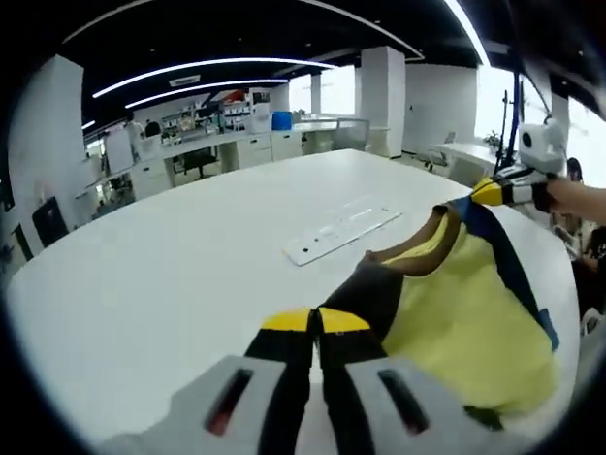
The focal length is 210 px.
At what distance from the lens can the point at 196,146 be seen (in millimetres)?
1878

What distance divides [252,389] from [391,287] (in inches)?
4.68

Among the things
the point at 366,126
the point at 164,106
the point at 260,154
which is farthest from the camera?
the point at 164,106

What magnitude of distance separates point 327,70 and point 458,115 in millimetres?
4073

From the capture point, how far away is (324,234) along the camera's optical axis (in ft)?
1.257

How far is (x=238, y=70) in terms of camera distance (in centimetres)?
463.6

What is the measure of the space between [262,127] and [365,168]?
1.812 m

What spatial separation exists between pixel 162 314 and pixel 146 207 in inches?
19.77

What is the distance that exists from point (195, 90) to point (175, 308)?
7170mm

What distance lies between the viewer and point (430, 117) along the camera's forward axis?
3.735 meters

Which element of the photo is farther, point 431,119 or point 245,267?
point 431,119

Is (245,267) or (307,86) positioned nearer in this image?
(245,267)

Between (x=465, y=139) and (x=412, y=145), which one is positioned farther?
(x=412, y=145)

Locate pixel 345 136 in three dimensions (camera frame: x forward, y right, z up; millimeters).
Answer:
(2482, 558, 1209)

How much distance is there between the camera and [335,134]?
2.515m

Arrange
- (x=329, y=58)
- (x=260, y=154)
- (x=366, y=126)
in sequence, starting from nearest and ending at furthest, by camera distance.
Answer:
(x=260, y=154), (x=366, y=126), (x=329, y=58)

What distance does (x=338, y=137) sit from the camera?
8.240ft

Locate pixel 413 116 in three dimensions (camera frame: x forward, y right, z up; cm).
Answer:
(406.1, 276.8, 279.6)

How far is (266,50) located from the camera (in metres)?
3.595

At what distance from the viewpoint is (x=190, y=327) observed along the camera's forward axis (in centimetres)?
21.3

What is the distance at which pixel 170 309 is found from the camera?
0.232 metres

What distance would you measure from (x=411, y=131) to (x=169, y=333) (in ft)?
18.458

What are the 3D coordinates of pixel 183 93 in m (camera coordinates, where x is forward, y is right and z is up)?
(4.598, -3.846, 4.167)
